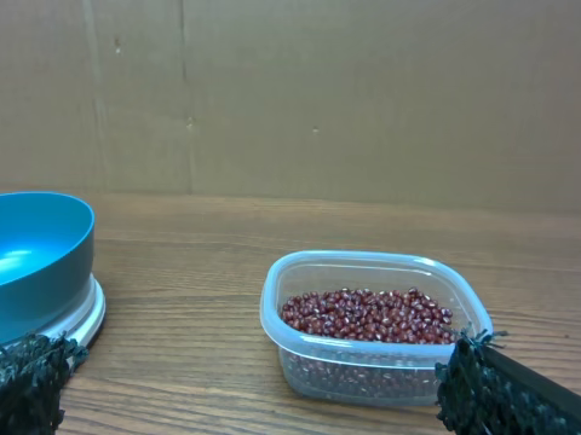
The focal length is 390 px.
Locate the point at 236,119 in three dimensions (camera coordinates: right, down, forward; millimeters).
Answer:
(-82, -148, 585)

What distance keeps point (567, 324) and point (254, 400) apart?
0.304m

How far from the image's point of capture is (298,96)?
56.8 centimetres

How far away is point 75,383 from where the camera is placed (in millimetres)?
296

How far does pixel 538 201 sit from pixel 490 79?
20.6cm

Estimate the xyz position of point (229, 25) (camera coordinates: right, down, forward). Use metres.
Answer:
(-0.084, -0.263, 0.530)

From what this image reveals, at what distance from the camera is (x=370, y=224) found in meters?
0.562

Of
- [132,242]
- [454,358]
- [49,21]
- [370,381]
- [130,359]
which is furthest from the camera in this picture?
[49,21]

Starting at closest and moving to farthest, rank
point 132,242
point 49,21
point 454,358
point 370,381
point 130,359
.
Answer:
point 454,358
point 370,381
point 130,359
point 132,242
point 49,21

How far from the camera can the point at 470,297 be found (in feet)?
0.988

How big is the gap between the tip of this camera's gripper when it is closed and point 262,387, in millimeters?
232

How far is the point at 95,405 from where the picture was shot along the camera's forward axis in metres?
0.281

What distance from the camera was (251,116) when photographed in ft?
1.910

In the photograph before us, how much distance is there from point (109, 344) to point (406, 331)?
249mm

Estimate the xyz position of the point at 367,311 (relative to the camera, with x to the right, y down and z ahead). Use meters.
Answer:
(0.062, 0.077, 0.328)

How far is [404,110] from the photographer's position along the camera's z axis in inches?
22.47

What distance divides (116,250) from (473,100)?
20.42 inches

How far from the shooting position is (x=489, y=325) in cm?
27.5

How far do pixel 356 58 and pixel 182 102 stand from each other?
0.847 feet

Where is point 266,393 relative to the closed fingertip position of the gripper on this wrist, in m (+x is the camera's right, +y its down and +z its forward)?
(-0.011, 0.100, 0.205)

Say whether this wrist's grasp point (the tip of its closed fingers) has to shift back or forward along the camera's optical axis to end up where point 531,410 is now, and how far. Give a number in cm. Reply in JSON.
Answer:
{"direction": "back", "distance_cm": 2.2}

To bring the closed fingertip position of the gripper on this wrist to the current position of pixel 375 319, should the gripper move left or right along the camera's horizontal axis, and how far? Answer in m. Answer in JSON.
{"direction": "right", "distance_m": 0.075}

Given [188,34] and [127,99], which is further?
[127,99]

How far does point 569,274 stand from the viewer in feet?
1.524

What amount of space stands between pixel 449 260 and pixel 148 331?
0.350 metres

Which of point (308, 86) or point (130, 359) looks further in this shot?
point (308, 86)

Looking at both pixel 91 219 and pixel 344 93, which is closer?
pixel 91 219
